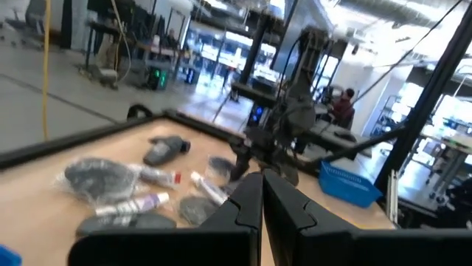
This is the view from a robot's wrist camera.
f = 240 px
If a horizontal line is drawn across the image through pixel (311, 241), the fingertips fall above it.
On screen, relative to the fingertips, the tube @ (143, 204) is lower.
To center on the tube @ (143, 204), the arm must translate left.
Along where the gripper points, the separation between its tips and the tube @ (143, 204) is 20.2 centimetres.
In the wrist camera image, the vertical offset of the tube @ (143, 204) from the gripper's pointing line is 16.2 centimetres down.
